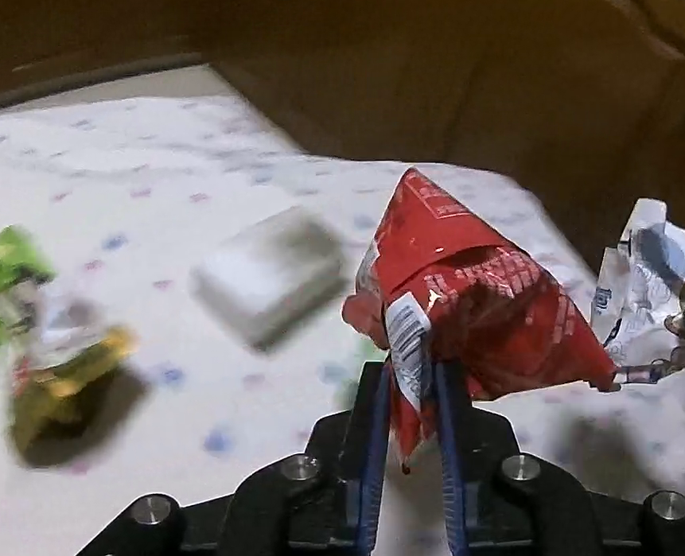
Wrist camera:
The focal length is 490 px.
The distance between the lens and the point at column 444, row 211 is 132 mm.
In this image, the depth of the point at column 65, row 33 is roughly 1093 mm.
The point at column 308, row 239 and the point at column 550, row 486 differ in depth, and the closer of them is the point at column 550, row 486.
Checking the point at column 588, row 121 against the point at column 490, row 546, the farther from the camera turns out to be the point at column 588, row 121.
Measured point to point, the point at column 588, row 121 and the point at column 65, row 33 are 1320 mm apart.
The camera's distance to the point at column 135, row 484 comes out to 188 mm.
